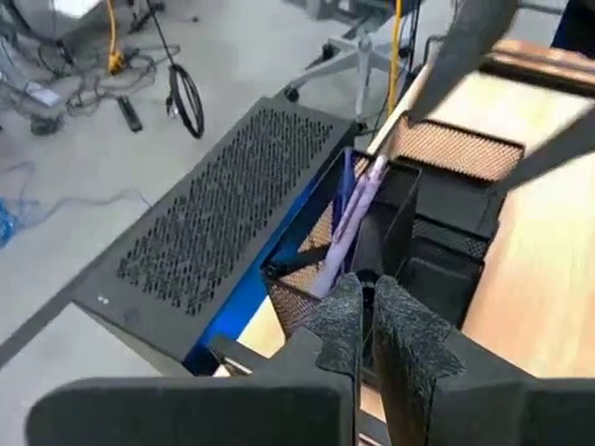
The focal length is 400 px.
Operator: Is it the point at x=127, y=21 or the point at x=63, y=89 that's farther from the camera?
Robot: Farther: the point at x=127, y=21
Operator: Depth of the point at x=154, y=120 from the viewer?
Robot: Estimated at 1.88 m.
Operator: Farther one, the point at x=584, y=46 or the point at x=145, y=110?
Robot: The point at x=145, y=110 is the more distant one.
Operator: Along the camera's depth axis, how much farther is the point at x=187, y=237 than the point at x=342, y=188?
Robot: The point at x=187, y=237 is 0.50 m farther back.
